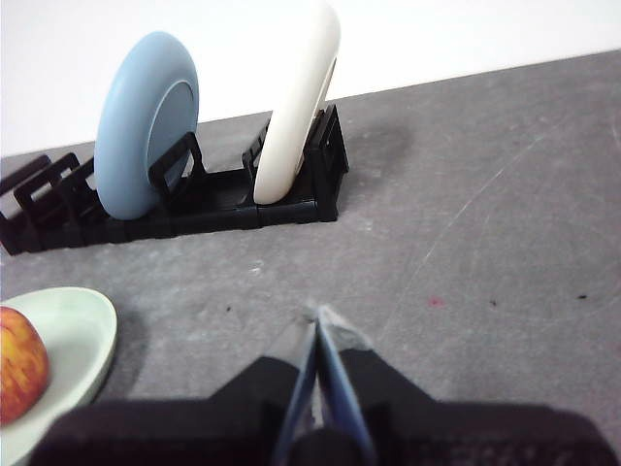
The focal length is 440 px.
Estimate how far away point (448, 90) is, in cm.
66.5
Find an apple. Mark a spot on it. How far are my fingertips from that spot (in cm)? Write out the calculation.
Where the fingertips would meet: pixel (317, 316), depth ≈ 13.4 cm
Apple: pixel (19, 364), depth ≈ 28.1 cm
Forward = object depth - fingertip depth = 28.1 - 13.4 = 14.7 cm
Right of the fingertips ≈ -19.1 cm
Down from the fingertips ≈ 5.9 cm
Straight-line distance = sqrt(forward^2 + right^2 + down^2) = sqrt(14.7^2 + (-19.1)^2 + 5.9^2) = 24.8 cm
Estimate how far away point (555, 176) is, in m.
0.398
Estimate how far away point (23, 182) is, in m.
0.532
